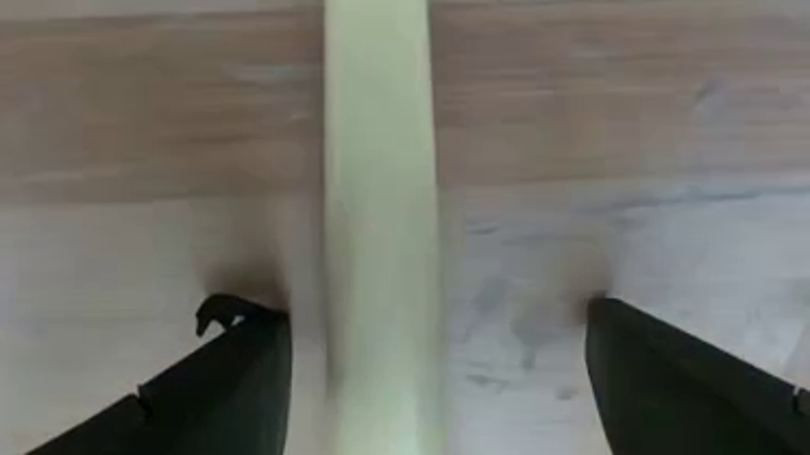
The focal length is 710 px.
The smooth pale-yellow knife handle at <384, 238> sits 1.1 in from the gripper's fingertips.
